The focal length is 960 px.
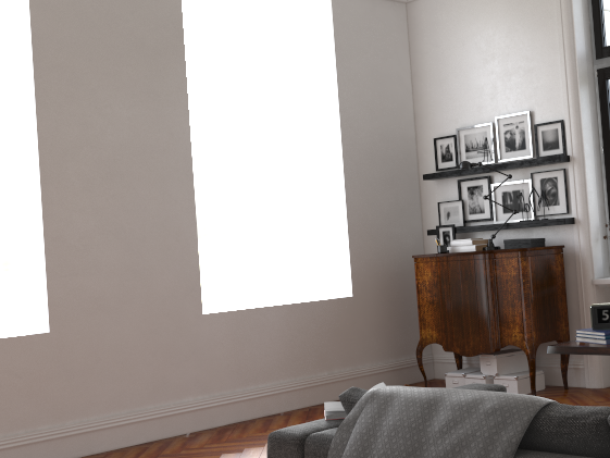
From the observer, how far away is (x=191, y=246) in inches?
295

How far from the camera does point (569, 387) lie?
8067 millimetres

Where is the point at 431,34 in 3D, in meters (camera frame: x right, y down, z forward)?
(1.20, -1.85, 9.13)

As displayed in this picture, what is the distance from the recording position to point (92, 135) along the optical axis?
698 cm

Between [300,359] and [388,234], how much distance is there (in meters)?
1.56

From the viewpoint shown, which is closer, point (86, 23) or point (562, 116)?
point (86, 23)

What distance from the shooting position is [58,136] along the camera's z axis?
22.3 ft

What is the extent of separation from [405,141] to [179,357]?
322 centimetres

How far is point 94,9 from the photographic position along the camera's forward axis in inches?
278

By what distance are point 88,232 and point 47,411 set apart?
1.26 meters

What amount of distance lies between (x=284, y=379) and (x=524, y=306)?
2058mm

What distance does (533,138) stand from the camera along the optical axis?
27.3 ft

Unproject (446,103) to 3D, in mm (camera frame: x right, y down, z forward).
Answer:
(1332, -1178, 9022)

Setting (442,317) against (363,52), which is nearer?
(442,317)

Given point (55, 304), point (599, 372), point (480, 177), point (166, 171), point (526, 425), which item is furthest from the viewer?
point (480, 177)

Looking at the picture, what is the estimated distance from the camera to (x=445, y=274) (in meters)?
8.20

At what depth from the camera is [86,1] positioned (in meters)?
7.01

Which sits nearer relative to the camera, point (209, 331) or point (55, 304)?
point (55, 304)

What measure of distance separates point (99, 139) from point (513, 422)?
4.79 meters

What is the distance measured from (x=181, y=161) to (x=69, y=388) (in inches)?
75.0

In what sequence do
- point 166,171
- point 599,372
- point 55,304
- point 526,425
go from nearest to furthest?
point 526,425, point 55,304, point 166,171, point 599,372

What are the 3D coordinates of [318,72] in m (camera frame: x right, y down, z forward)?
(0.12, -1.44, 8.84)

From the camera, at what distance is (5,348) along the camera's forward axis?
6.45 meters
